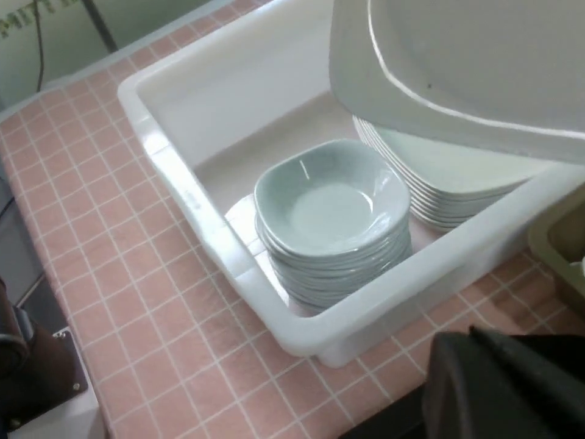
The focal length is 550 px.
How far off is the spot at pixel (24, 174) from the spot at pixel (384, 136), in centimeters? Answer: Approximately 53.6 cm.
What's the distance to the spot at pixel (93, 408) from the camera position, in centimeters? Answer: Approximately 55.9 cm.
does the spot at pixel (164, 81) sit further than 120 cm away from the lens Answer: No.
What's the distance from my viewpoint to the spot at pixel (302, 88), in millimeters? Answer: Approximately 714 mm.
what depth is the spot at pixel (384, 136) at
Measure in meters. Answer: Approximately 0.589 m.
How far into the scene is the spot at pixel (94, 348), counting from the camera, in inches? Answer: Approximately 23.5 in.
